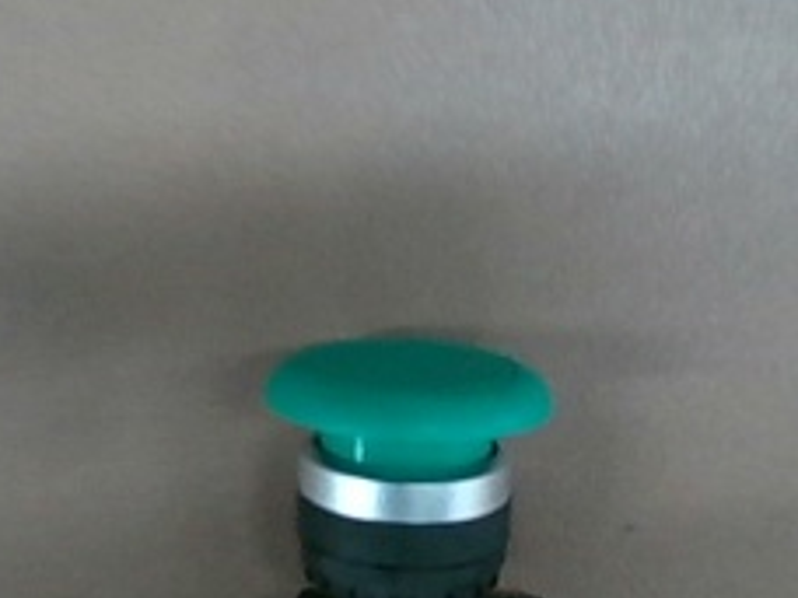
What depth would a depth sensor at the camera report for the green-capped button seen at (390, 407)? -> Around 17.4 cm
